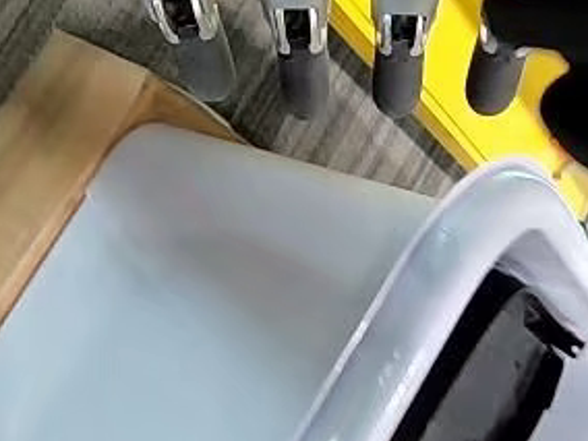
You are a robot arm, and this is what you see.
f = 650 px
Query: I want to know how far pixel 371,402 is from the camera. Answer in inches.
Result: 8.6 in.
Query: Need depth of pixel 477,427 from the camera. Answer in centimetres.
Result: 41.9 cm.
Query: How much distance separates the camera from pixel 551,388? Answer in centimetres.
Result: 50.5 cm.
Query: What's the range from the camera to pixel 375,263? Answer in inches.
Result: 9.8 in.
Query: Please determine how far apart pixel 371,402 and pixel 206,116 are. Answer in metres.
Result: 0.312 m.
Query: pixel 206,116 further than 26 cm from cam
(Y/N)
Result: Y.
